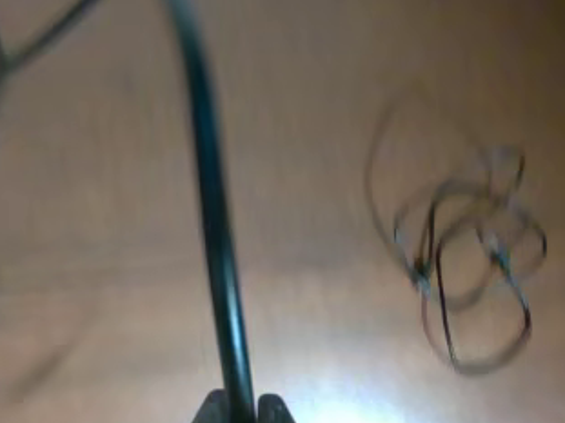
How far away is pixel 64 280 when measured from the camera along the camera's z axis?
1.301ft

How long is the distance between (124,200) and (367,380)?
23.8cm

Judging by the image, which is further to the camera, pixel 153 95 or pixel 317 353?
pixel 317 353

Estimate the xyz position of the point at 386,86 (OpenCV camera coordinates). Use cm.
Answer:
(8.8, -10.7, 50.6)

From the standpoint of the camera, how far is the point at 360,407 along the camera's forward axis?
1.552ft

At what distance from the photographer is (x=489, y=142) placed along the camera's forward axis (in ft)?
1.779

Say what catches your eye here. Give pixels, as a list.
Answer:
- held cable [211, 207]

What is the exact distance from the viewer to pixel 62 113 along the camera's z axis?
404mm

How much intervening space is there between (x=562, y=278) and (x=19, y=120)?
1.598 feet

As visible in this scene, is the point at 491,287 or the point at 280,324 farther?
the point at 491,287

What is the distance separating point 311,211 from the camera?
0.470 meters

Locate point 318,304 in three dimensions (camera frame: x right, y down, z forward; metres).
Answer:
(0.028, 0.073, 0.467)

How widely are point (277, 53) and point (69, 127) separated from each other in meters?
0.172

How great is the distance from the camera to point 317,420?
1.503 ft

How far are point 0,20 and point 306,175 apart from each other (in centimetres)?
24.8

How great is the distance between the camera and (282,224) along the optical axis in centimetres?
46.0

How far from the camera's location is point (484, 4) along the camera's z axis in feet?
1.817
